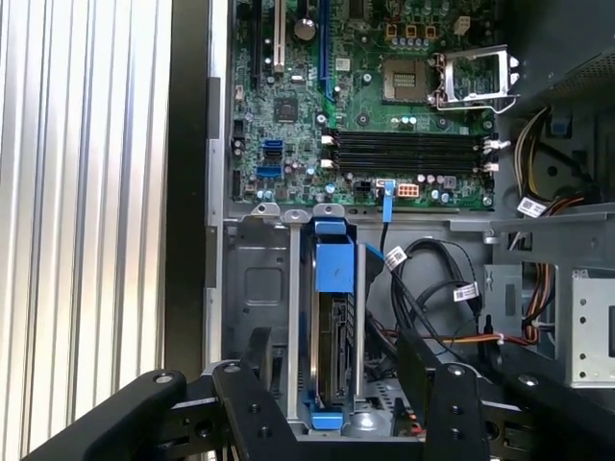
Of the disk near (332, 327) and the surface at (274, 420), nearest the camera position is the surface at (274, 420).
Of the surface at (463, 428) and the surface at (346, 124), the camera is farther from the surface at (346, 124).
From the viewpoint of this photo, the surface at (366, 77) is fourteen inches away.
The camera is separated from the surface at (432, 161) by fourteen inches.
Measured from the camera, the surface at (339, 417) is eight inches away.
